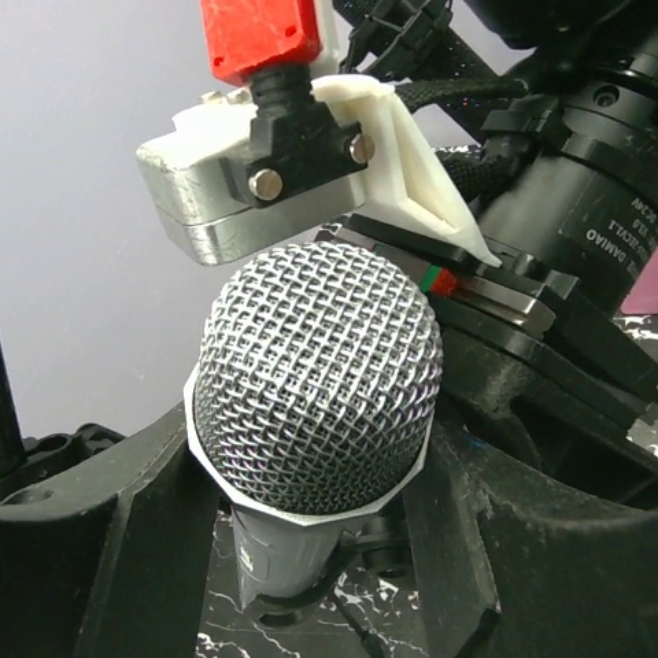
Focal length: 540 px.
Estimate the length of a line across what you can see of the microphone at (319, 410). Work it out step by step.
Physical size ≈ 4.8 cm
Edges: (194, 452), (440, 370)
Size in the image = √((440 − 194)² + (452 − 370)²) = 259 px
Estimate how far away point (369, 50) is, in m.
0.339
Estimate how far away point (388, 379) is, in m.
0.090
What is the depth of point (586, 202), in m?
0.138
